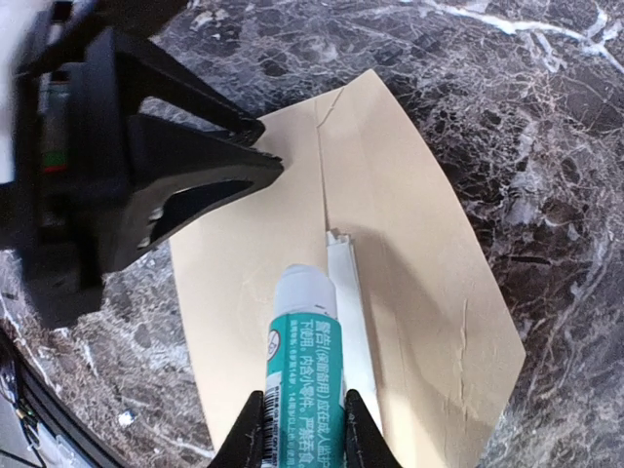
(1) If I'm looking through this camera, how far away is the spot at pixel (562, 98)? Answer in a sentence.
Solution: The camera is separated from the spot at pixel (562, 98) by 10.2 cm.
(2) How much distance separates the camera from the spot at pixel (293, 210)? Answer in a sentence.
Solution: The distance between the lens and the spot at pixel (293, 210) is 14.6 cm.
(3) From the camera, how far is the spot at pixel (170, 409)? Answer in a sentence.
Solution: Measured from the camera, the spot at pixel (170, 409) is 17.8 cm away.
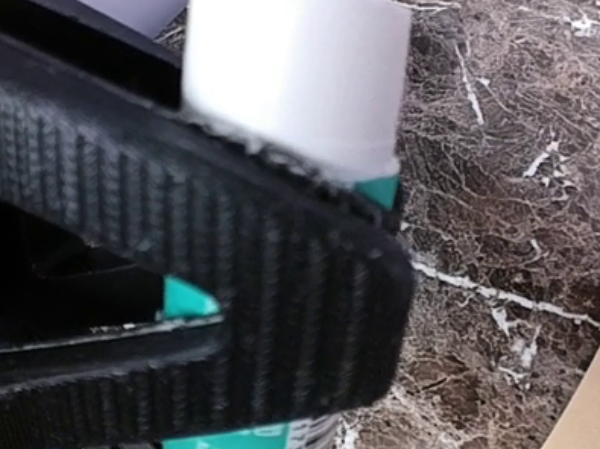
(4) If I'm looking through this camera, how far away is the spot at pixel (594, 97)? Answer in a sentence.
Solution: The camera is separated from the spot at pixel (594, 97) by 35.3 cm.
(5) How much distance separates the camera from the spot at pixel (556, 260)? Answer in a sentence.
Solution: The distance between the lens and the spot at pixel (556, 260) is 31.8 cm.
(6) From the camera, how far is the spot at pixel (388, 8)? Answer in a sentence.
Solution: Measured from the camera, the spot at pixel (388, 8) is 4.3 cm away.
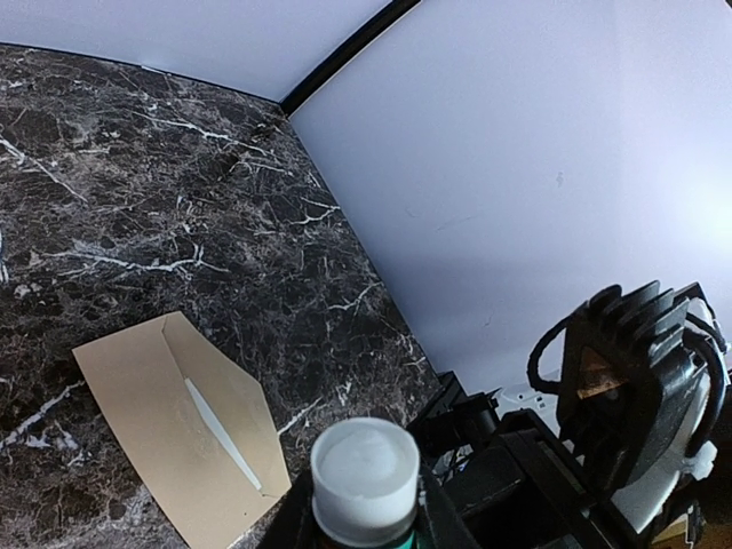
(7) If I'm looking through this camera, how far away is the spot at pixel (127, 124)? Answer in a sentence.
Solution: The camera is separated from the spot at pixel (127, 124) by 44.6 cm.
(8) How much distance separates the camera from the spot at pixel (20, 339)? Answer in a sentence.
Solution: The distance between the lens and the spot at pixel (20, 339) is 23.7 cm.
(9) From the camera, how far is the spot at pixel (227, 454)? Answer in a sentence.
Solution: Measured from the camera, the spot at pixel (227, 454) is 33.0 cm away.
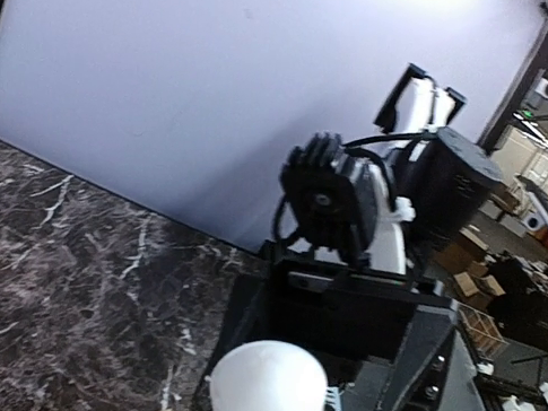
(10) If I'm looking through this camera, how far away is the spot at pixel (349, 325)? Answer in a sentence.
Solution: The camera is separated from the spot at pixel (349, 325) by 20.4 cm.
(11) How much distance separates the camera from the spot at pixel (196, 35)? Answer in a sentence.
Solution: The distance between the lens and the spot at pixel (196, 35) is 63.2 cm.
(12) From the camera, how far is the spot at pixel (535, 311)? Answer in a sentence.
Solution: Measured from the camera, the spot at pixel (535, 311) is 280.5 cm away.
